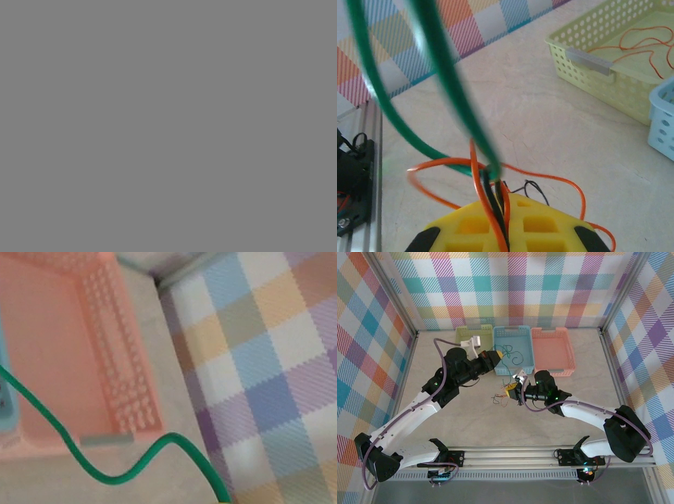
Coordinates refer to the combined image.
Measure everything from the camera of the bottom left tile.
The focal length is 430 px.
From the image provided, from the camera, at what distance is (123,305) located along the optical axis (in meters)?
0.612

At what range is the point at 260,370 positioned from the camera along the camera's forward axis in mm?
799

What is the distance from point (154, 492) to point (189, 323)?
405 mm

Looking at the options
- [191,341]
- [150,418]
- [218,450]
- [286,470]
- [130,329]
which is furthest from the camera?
[191,341]

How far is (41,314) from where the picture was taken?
58.8cm

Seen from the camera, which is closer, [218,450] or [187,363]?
[218,450]

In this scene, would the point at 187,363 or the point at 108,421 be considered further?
the point at 187,363

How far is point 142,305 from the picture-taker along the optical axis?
799 mm

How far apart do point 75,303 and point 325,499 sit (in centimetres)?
51.5

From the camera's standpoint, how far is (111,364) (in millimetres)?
614

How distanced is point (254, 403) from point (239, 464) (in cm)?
11.9

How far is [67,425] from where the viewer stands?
546 millimetres

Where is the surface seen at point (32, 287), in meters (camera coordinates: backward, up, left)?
(-0.597, 0.122, 0.179)

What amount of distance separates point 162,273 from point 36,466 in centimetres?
54.7

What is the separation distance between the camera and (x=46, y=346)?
22.47 inches

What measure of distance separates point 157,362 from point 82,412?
0.726 feet

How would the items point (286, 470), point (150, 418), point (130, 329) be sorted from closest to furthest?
point (150, 418), point (130, 329), point (286, 470)

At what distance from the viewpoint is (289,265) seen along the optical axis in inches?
30.71

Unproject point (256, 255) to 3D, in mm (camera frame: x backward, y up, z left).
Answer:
(-824, 242, -173)

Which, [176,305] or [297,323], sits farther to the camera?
[176,305]

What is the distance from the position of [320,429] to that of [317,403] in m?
0.046

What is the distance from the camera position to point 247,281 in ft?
2.727

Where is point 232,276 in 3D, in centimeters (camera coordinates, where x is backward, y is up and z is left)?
(-85.3, 20.6, -12.9)
